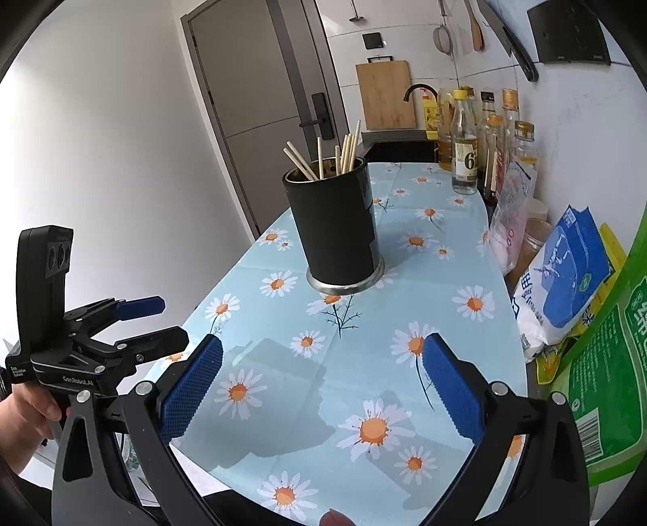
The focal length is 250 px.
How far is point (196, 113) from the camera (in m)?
1.300
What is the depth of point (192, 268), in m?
1.507
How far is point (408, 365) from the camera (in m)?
0.235
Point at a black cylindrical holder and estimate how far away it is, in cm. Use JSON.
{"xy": [331, 208], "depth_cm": 27.0}
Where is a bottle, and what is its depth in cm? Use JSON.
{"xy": [464, 128], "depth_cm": 41.4}
